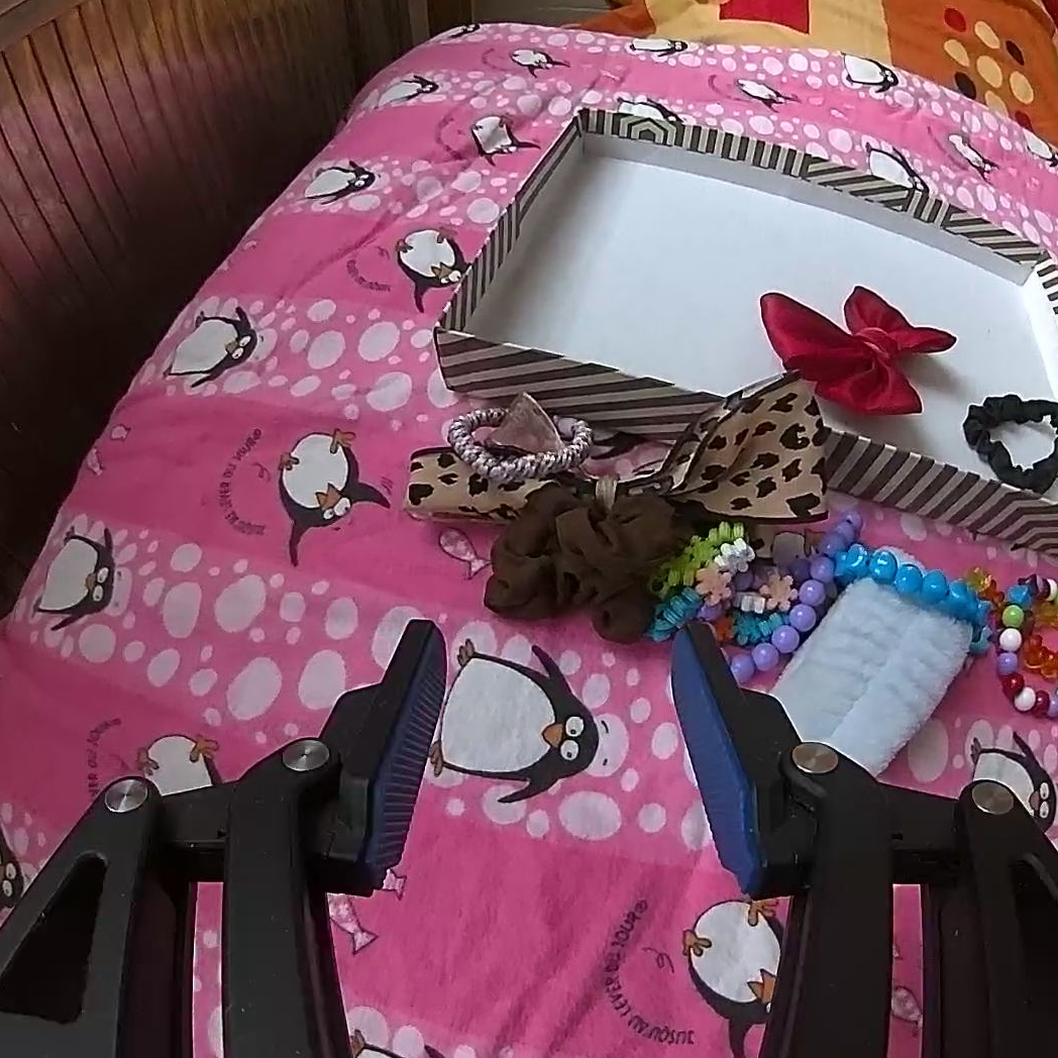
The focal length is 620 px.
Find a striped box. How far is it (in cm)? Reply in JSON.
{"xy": [868, 468], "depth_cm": 22.0}
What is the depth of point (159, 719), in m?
0.18
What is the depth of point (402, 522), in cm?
23.0
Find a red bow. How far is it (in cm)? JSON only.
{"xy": [852, 368], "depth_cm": 24.5}
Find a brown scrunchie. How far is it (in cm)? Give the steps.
Location: (571, 550)
Opposite edges: (502, 536), (652, 572)
Span in the image = √((652 − 502)² + (572 − 536)²) = 154 px
Real span ≈ 5.0 cm
Distance from the camera = focal length × real span / span in the image = 620 × 5.0 / 154 = 20.1 cm
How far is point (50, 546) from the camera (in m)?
0.22
